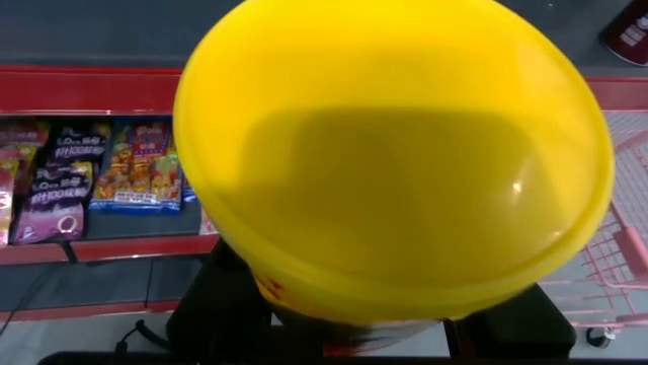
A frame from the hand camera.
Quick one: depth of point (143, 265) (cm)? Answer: Its depth is about 96.8 centimetres.
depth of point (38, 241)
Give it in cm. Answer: Around 59.4 centimetres.
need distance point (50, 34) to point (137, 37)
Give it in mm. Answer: About 69 millimetres.
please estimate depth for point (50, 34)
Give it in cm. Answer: Close to 28.1 centimetres.
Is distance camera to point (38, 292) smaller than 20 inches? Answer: No
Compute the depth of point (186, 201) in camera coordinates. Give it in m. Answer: Depth: 0.654 metres.
